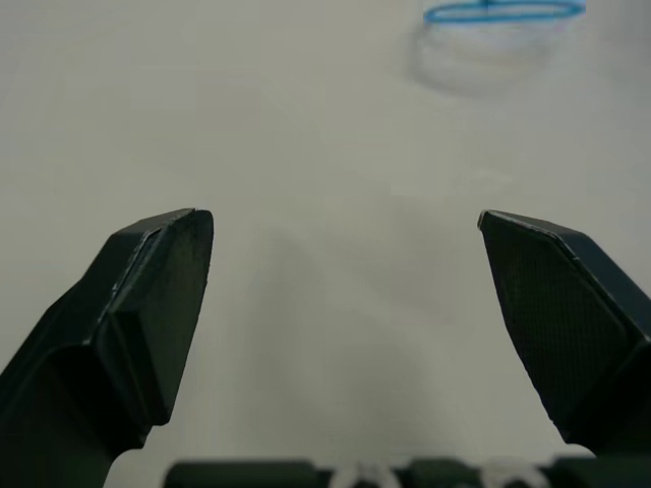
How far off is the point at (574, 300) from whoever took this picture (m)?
0.064 meters
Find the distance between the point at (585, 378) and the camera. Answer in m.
0.062 meters
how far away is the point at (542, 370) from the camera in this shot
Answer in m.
0.072 meters
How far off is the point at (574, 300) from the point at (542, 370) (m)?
0.016 meters
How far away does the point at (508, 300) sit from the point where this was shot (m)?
0.085 meters
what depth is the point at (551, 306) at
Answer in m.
0.070 meters
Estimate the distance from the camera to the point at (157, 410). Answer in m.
0.067 meters
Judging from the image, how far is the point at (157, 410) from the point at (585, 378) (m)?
0.070 meters
